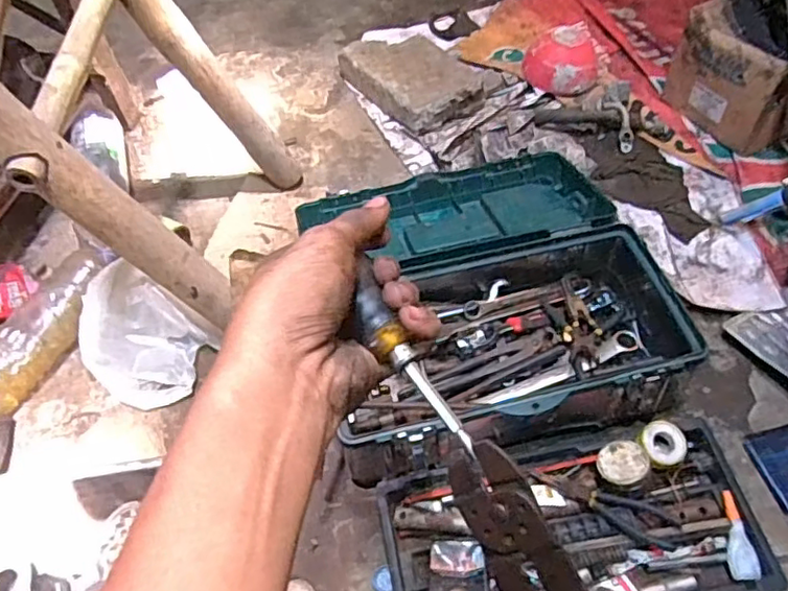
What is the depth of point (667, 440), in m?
0.789
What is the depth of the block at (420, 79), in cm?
127.3
